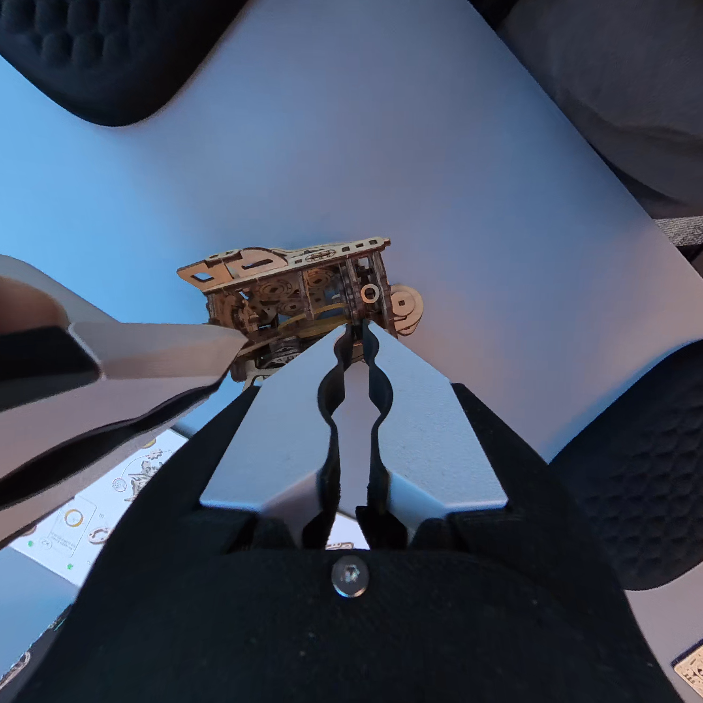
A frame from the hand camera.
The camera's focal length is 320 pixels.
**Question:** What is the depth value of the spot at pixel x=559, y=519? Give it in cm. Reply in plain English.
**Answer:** The camera sees the spot at pixel x=559, y=519 at a depth of 6.0 centimeters.

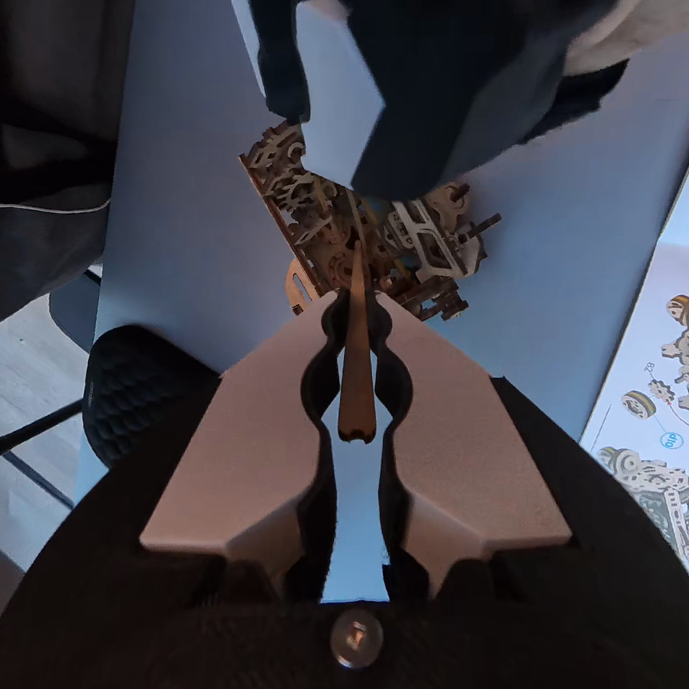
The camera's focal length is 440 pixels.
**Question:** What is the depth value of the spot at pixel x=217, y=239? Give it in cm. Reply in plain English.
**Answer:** The camera sees the spot at pixel x=217, y=239 at a depth of 27.0 centimeters.

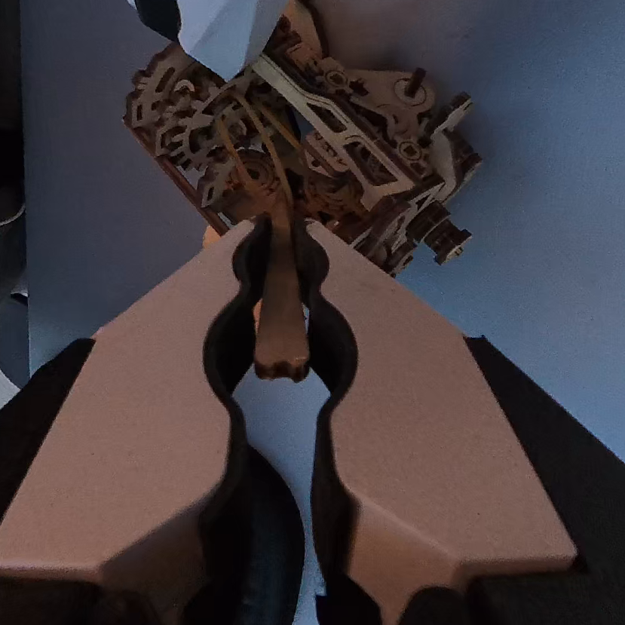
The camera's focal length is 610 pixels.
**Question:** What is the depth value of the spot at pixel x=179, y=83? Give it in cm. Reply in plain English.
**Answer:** The camera sees the spot at pixel x=179, y=83 at a depth of 15.9 centimeters.

